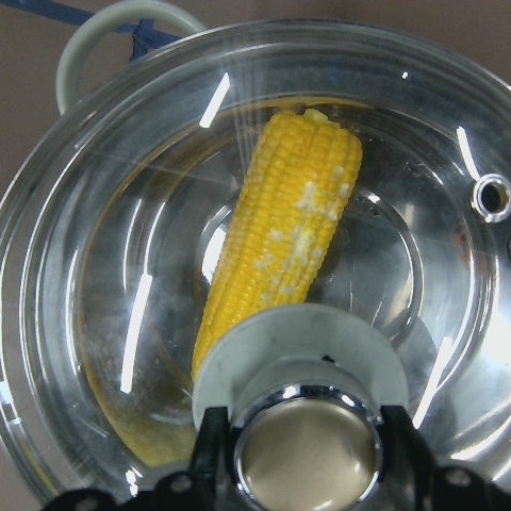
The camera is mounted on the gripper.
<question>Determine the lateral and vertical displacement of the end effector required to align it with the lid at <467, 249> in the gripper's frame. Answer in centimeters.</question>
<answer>The gripper should go 9.1 centimeters right and 5.0 centimeters up.</answer>
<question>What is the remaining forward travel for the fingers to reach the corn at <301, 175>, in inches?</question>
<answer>2.8 inches in the pointing direction.</answer>
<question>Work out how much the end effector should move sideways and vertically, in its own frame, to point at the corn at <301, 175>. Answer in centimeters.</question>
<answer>Go 0.3 centimeters right and 8.6 centimeters up.</answer>
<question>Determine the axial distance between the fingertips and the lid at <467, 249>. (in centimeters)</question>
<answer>Looks like 10.2 centimeters.</answer>
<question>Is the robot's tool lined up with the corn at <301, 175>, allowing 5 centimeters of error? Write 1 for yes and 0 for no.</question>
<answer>0</answer>
